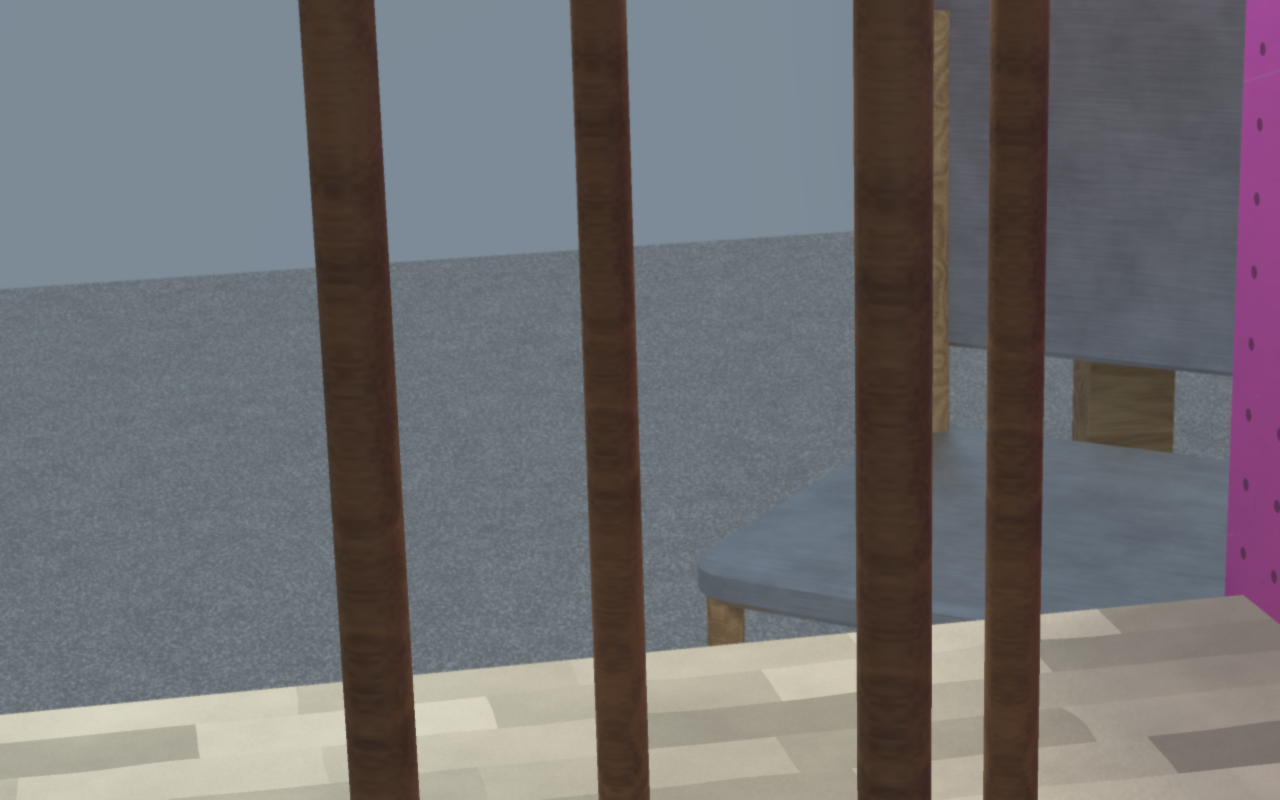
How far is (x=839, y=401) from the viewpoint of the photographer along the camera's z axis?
12.919 feet

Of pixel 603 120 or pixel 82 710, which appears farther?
pixel 82 710

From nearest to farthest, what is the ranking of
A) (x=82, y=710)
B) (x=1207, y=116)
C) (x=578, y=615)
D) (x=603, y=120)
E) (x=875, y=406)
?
(x=875, y=406) → (x=603, y=120) → (x=82, y=710) → (x=1207, y=116) → (x=578, y=615)

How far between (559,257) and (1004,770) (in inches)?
181.81

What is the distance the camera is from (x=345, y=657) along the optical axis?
326 mm

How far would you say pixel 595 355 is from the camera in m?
0.42

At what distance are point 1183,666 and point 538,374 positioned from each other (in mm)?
3525

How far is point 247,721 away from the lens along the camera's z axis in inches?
24.49

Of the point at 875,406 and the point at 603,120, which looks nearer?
the point at 875,406

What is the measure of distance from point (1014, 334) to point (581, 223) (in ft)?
0.24

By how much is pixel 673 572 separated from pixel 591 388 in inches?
109.18

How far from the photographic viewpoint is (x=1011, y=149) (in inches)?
15.46

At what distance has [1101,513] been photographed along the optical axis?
192.2cm

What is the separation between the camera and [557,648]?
2.94 meters

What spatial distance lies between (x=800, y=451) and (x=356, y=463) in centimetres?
337.7

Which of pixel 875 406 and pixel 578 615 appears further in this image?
pixel 578 615

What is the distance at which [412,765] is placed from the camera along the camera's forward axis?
1.087ft

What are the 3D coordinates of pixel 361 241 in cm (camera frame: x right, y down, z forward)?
(-3.5, -2.0, 31.0)

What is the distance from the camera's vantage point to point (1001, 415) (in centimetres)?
40.5

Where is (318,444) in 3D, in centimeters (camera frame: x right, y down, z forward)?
(-48.8, 6.8, 379.0)

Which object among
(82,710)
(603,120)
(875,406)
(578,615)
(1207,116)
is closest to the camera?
(875,406)

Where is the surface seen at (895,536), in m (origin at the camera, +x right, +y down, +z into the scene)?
(0.031, 0.016, 0.300)
